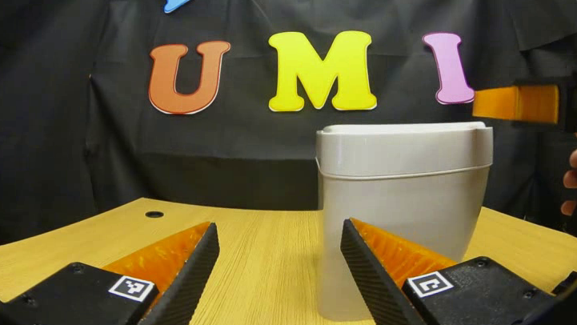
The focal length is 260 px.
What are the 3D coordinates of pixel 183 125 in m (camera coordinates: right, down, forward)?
(-0.336, -0.126, 0.763)

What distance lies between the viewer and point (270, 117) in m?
0.769

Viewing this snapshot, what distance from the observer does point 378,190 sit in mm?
218

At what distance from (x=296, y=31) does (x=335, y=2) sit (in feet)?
0.719

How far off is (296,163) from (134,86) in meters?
0.635

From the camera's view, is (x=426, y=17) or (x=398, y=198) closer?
(x=398, y=198)

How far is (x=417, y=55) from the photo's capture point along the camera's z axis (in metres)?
0.761

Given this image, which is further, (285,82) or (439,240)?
(285,82)

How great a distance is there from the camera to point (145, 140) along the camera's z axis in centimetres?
76.0

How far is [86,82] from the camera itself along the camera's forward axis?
66.3cm

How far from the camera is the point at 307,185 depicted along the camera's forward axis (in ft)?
2.484

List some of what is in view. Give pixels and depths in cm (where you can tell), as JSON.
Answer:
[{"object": "wooden table", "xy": [253, 314]}, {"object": "white desktop bin", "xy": [401, 224], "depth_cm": 22.3}]

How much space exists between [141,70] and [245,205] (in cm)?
64.4

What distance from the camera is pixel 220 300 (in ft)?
1.054

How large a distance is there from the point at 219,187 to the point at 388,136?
64.5cm

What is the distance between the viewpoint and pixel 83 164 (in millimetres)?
696

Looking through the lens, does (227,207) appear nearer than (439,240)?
No

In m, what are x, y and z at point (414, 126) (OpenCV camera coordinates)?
(0.115, -0.033, 0.211)
